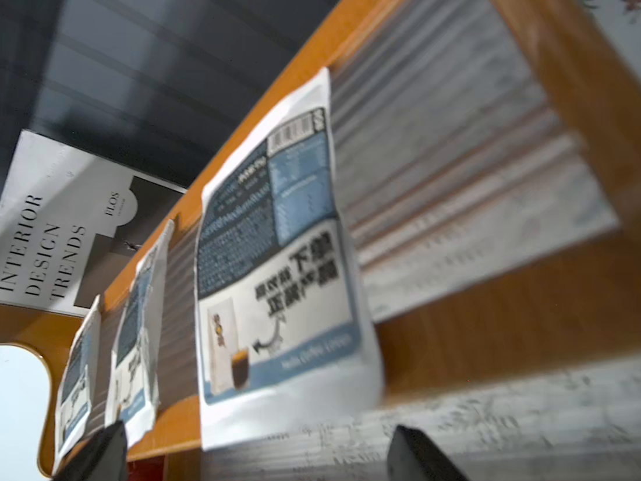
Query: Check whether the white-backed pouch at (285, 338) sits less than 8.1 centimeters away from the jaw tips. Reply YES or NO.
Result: YES
